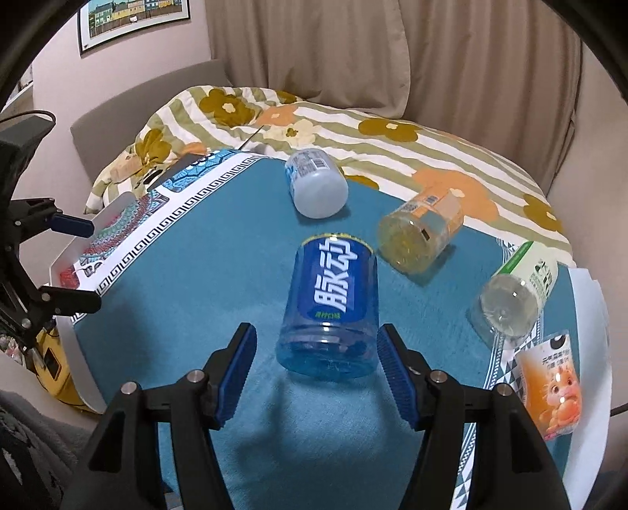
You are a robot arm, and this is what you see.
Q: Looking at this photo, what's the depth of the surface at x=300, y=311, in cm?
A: Its depth is about 13.4 cm.
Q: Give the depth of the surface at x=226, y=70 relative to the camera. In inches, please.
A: Roughly 45.4 in from the viewpoint.
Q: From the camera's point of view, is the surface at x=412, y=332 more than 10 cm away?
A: Yes
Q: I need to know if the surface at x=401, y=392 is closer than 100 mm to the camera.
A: Yes
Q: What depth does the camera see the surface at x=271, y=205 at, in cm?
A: Looks like 28.9 cm.
